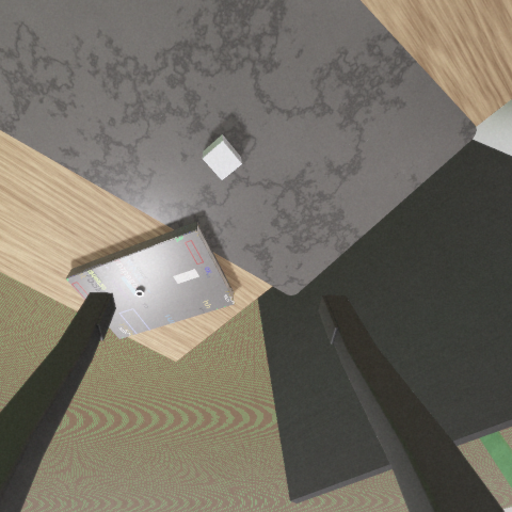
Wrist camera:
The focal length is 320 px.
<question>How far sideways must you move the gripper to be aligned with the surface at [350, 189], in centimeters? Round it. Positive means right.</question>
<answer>+17</answer>
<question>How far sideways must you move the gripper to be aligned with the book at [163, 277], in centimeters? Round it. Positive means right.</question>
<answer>-8</answer>
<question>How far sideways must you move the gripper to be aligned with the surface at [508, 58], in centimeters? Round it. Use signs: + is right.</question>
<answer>+30</answer>
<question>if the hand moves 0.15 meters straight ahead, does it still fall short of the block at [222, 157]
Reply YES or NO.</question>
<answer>YES</answer>
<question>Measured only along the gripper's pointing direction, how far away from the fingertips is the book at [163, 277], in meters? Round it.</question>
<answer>0.27</answer>
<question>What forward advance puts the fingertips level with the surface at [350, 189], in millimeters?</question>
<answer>295</answer>
